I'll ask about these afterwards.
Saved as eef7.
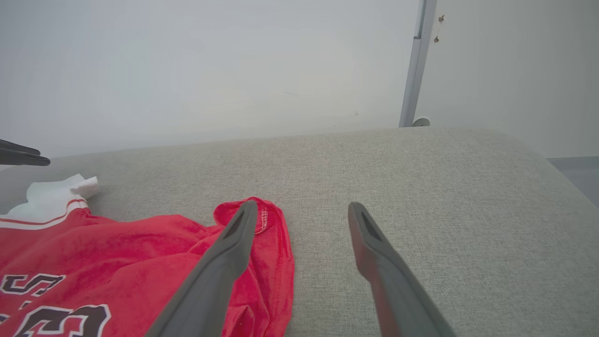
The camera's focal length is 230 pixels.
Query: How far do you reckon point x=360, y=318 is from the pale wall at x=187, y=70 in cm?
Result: 52.5 cm.
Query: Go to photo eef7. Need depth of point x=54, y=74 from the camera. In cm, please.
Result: 47.8 cm.
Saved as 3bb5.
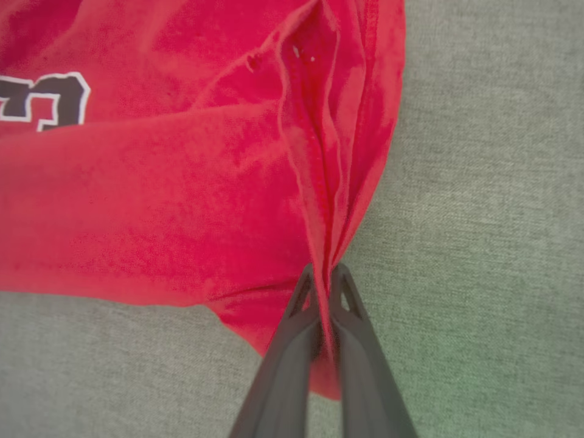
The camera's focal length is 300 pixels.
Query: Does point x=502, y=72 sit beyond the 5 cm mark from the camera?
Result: Yes.
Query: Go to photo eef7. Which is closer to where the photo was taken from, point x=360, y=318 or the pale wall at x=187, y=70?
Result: Point x=360, y=318.
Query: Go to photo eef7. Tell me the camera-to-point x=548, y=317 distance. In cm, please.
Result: 16.1 cm.
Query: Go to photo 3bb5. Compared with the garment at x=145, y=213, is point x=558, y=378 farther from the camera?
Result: No.
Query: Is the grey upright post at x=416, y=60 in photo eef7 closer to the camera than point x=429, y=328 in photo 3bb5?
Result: No.
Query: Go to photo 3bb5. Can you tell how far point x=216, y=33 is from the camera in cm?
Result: 13.6 cm.
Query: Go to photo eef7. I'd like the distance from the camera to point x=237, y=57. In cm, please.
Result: 46.7 cm.
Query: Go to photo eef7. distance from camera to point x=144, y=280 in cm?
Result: 19.5 cm.
